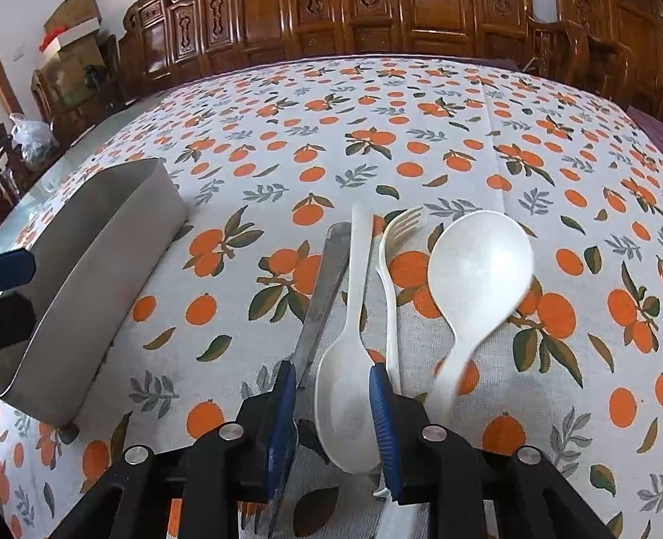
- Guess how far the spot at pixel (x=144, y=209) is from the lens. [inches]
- about 7.5 inches
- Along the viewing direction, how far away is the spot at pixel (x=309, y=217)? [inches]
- about 8.3 inches
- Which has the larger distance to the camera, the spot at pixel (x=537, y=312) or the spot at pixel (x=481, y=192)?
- the spot at pixel (x=481, y=192)
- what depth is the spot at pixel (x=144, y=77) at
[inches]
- about 53.9 inches
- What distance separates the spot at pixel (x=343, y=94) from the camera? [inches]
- about 14.6 inches
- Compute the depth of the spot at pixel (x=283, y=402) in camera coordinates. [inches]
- about 3.7 inches
